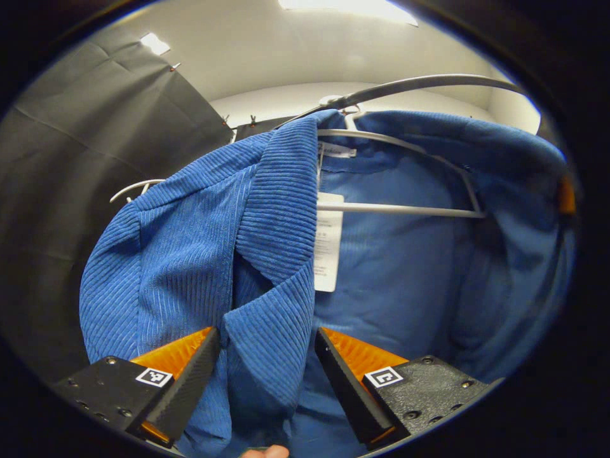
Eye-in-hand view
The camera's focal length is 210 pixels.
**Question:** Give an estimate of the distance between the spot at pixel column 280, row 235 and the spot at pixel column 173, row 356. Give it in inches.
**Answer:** About 4.1 inches apart.

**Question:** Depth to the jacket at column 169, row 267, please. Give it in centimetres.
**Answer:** Roughly 10.8 centimetres.

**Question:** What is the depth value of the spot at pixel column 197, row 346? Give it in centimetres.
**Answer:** Its depth is about 8.7 centimetres.

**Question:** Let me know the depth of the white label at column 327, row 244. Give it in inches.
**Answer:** It's roughly 6.5 inches from the lens.

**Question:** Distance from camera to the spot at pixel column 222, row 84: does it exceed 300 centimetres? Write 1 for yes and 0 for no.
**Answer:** 0

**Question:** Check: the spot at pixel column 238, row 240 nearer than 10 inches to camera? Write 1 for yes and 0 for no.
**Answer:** 1

